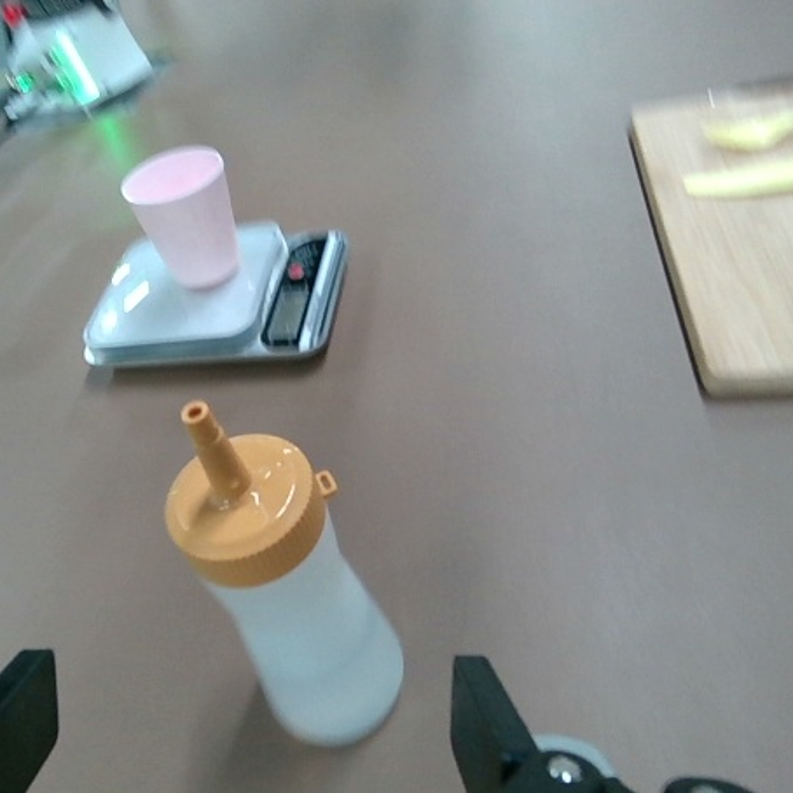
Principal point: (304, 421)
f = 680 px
**How many centimetres is the pink cup from the camera along each axis? The axes are x right, y up, z backward; give signed x, y, z.**
(-9.4, 17.2, -50.6)

**Describe the small translucent whitish squeeze bottle's position with the gripper's fingertips as the reference point: three values x, y, z in centimetres, camera axes x right, y up, z backward.**
(-0.7, 2.8, -5.4)

